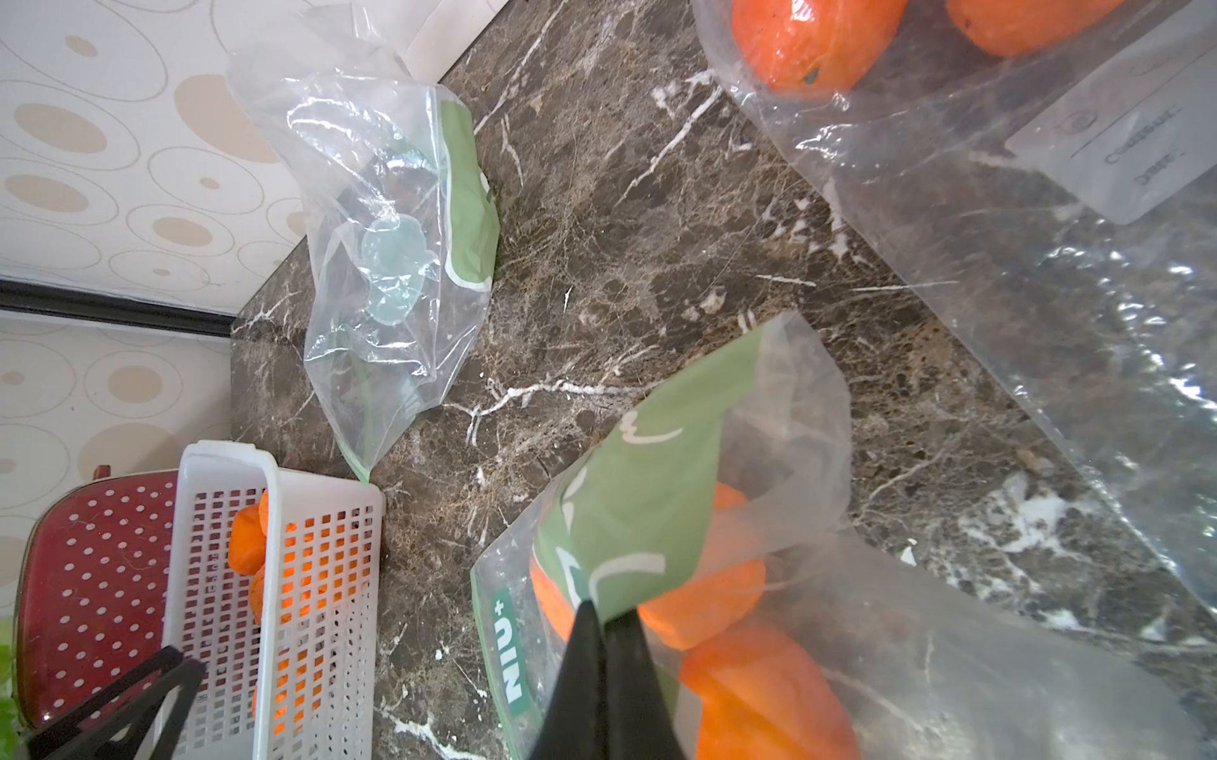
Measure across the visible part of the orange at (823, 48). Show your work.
Physical span ≈ 6.1 cm
Edges: (738, 48), (885, 48)
Span in pixels = 885 − 738 = 147 px
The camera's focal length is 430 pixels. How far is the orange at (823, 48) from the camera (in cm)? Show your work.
Depth = focal length × physical span / span in pixels = 430 × 6.1 / 147 = 17.8 cm
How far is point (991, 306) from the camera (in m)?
0.174
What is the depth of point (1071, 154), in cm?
16.3
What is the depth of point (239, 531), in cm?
43.3
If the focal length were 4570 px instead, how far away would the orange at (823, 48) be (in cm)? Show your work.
Depth = focal length × physical span / span in pixels = 4570 × 6.1 / 147 = 189.6 cm
